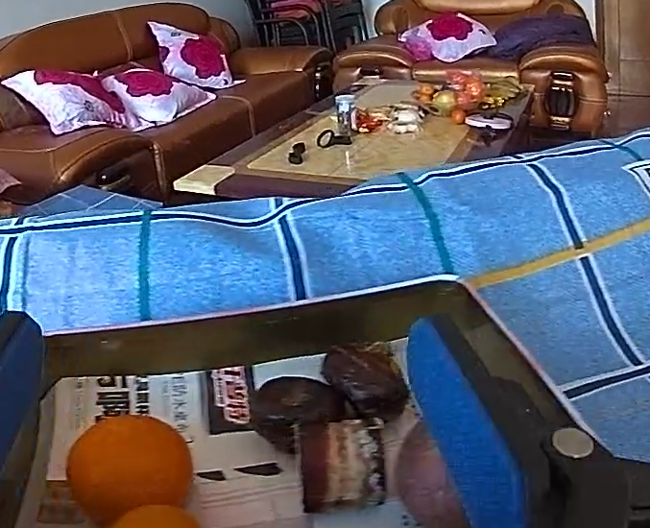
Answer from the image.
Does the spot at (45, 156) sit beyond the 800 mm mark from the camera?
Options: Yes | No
Yes
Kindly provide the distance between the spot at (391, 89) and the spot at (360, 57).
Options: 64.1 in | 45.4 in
45.4 in
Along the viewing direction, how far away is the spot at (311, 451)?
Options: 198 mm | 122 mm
198 mm
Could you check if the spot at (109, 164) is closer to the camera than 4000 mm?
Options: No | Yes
Yes
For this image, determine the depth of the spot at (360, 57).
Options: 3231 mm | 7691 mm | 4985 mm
3231 mm
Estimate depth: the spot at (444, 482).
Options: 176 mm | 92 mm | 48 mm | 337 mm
176 mm
